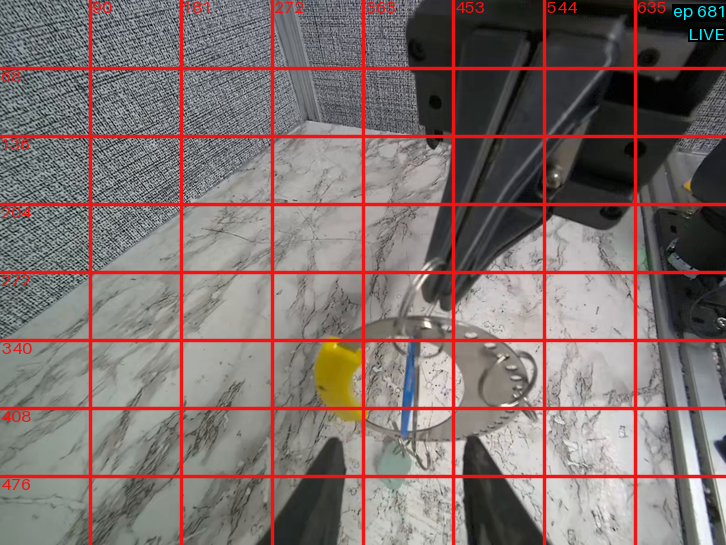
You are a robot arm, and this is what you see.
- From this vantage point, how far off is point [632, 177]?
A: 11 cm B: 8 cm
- A: 11 cm
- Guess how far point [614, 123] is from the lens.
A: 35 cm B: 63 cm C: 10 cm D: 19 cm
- C: 10 cm
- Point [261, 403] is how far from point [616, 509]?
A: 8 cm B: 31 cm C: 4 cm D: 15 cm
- B: 31 cm
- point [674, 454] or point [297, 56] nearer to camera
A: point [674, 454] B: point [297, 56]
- A: point [674, 454]
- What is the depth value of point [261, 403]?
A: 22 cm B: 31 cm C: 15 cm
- B: 31 cm
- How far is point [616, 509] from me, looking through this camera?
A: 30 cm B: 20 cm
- B: 20 cm
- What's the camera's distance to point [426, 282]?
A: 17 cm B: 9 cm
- B: 9 cm
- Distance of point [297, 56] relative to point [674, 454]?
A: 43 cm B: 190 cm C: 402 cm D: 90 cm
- D: 90 cm
